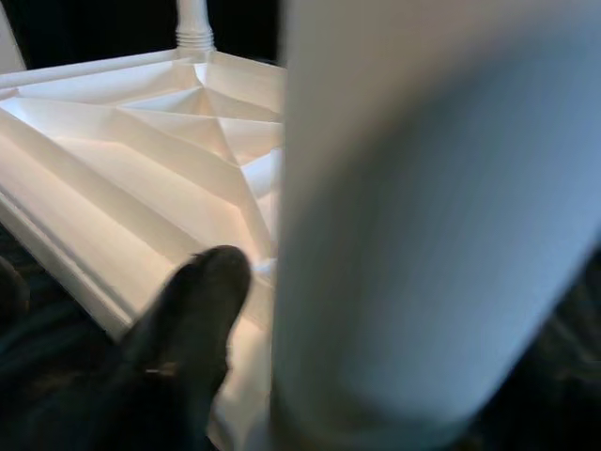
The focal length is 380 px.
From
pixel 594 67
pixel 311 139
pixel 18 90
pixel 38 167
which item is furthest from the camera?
pixel 18 90

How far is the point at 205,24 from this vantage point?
0.49 meters

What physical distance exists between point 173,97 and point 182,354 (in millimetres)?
329

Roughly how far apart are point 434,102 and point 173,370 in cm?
5.6

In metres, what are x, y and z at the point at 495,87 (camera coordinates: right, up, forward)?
(0.025, 0.017, 0.048)

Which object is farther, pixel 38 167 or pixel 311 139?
pixel 38 167

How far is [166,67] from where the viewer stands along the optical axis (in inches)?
17.01

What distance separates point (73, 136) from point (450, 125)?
0.973 feet

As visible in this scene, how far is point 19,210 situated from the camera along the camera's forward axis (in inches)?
7.10

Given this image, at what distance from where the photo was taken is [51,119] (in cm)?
28.5

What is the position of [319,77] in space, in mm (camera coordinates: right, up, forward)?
(3, 24, 62)

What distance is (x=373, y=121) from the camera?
0.06 metres

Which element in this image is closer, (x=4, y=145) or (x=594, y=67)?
(x=594, y=67)

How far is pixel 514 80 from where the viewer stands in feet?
0.16

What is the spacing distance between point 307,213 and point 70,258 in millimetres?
131

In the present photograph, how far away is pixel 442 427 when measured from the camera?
0.199ft

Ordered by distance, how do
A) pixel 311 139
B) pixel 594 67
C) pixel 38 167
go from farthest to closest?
pixel 38 167, pixel 311 139, pixel 594 67

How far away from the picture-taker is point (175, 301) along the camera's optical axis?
0.07 m

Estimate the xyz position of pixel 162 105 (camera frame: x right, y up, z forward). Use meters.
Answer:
(-0.121, 0.102, 0.330)

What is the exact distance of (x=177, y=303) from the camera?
7.0cm

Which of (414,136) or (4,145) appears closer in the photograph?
(414,136)

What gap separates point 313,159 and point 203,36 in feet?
1.64

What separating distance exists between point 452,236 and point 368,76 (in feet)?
0.09
